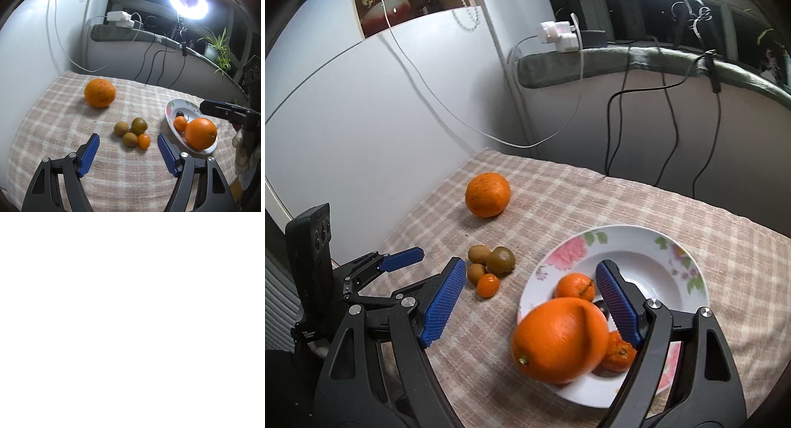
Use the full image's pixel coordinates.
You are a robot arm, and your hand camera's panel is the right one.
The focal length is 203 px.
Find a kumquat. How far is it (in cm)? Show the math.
Position in the image: (488, 284)
Edge pixels: (477, 281), (497, 291)
Apparent size = √((497 − 477)² + (291 − 281)²) = 22 px
Actual size ≈ 2.4 cm
Depth = focal length × actual size / apparent size = 203 × 2.4 / 22 = 22.1 cm
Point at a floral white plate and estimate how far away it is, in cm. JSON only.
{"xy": [689, 296], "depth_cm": 13.0}
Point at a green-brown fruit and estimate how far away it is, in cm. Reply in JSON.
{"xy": [501, 260], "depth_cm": 22.5}
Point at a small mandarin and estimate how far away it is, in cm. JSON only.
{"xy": [576, 285], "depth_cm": 16.5}
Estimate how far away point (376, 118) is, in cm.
28.0
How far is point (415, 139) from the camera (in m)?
0.363
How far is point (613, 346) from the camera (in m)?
0.118
